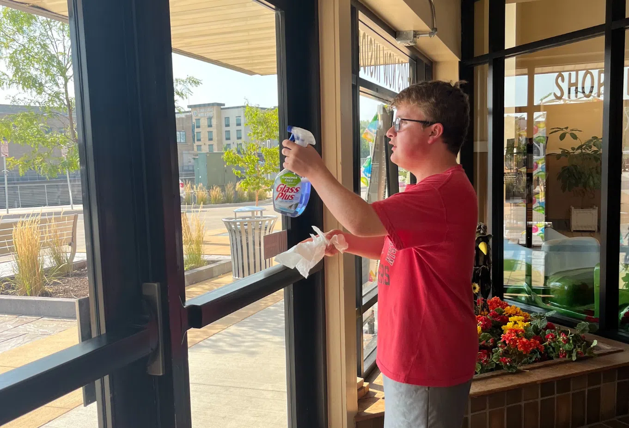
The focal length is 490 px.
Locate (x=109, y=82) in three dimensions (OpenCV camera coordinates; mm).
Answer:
(-467, -300, 1126)

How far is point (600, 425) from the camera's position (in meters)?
2.88

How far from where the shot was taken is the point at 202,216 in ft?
4.92

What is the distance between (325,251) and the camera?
67.8 inches

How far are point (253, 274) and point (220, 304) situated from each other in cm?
35

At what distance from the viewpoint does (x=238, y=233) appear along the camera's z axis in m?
1.75

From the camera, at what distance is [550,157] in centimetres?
396

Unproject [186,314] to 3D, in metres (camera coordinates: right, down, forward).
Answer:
(-0.34, 0.27, 1.31)

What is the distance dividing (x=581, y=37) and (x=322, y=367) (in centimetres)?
303

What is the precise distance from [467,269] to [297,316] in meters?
0.88

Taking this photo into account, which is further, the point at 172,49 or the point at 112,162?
the point at 172,49

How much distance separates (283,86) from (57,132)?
113 centimetres

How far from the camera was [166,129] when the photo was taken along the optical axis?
48.1 inches

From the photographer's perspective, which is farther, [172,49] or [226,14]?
[226,14]

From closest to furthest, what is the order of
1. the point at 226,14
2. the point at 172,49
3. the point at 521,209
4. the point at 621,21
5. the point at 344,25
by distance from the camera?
the point at 172,49, the point at 226,14, the point at 344,25, the point at 621,21, the point at 521,209

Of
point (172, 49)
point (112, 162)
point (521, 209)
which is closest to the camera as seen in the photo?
point (112, 162)

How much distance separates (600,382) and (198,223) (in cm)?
265

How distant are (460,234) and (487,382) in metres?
1.65

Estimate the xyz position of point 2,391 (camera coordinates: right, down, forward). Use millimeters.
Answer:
(-535, 304, 845)

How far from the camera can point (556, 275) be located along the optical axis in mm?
3906

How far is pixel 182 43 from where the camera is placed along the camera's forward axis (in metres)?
1.40

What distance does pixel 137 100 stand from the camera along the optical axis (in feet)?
3.88

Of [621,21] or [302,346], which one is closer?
[302,346]
